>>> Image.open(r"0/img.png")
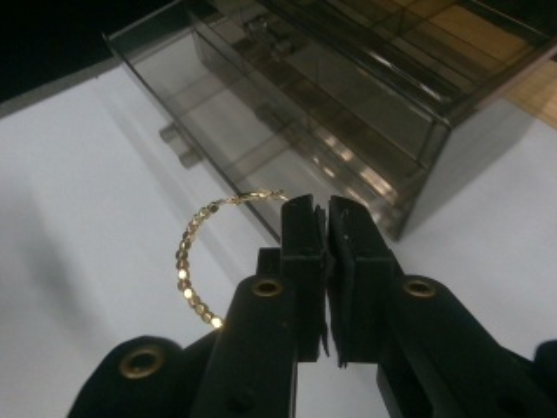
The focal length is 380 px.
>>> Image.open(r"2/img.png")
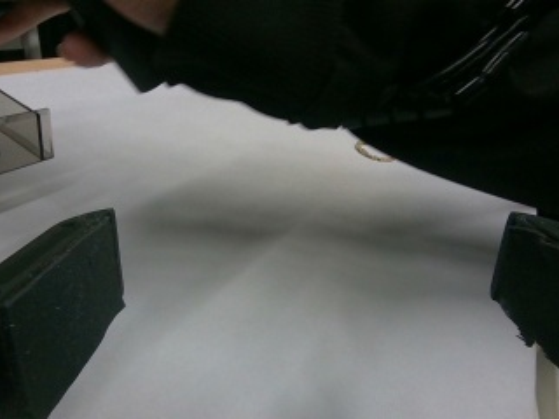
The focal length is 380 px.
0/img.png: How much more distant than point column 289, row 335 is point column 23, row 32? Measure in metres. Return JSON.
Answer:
{"result_m": 0.814}
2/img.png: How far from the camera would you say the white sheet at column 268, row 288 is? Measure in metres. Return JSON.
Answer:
{"result_m": 0.211}
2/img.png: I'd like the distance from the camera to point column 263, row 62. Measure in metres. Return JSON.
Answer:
{"result_m": 0.161}
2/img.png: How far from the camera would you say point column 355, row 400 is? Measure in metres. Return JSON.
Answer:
{"result_m": 0.166}
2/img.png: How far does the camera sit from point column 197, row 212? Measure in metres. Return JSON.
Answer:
{"result_m": 0.257}
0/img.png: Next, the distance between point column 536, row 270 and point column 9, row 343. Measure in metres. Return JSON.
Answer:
{"result_m": 0.312}
